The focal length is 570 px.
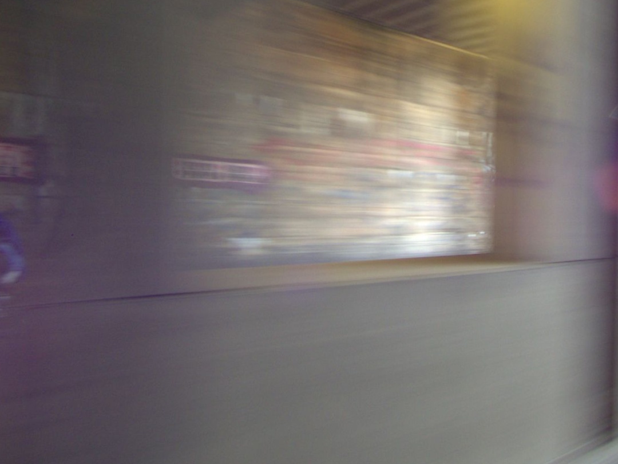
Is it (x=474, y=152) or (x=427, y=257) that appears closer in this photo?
(x=427, y=257)

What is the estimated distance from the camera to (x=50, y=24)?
1643mm

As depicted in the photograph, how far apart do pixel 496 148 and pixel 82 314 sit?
214 inches

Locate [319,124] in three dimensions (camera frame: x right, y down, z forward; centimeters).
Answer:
(20, -178, 971)

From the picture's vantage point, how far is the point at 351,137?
396 inches

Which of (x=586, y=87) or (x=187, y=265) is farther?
(x=187, y=265)

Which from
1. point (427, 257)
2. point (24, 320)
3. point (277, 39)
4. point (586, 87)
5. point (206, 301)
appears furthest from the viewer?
point (206, 301)

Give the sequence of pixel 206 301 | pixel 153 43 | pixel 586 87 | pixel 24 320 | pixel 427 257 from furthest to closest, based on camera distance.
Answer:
pixel 206 301 → pixel 24 320 → pixel 586 87 → pixel 427 257 → pixel 153 43

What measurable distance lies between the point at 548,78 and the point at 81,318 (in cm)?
568

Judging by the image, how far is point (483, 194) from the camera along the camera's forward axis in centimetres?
317

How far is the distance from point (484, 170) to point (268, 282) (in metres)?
6.41

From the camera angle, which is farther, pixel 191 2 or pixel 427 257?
pixel 427 257

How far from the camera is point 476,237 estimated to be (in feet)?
10.6

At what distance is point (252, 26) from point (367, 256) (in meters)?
1.38

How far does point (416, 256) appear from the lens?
2.94m

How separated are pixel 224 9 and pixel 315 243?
318 inches

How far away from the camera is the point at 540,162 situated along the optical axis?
113 inches

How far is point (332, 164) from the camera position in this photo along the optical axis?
9880mm

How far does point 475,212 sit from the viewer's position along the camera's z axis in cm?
323

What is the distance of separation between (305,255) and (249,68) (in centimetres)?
794

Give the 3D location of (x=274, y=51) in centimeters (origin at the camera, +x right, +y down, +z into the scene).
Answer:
(-10, -54, 178)

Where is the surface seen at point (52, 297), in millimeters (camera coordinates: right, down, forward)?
(-3177, 779, 7592)

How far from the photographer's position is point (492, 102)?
311 centimetres
